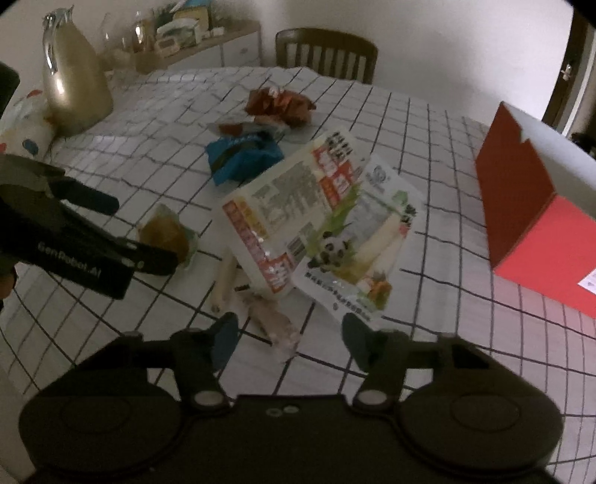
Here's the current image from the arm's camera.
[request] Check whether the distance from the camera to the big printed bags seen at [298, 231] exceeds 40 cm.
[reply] No
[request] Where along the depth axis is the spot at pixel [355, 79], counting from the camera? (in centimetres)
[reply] 89.6 cm
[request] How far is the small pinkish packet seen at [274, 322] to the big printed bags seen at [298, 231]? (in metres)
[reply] 0.066 m
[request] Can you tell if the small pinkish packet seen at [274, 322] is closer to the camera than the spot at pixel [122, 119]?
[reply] Yes
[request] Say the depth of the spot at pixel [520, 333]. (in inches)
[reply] 7.0 in
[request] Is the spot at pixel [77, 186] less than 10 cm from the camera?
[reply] No
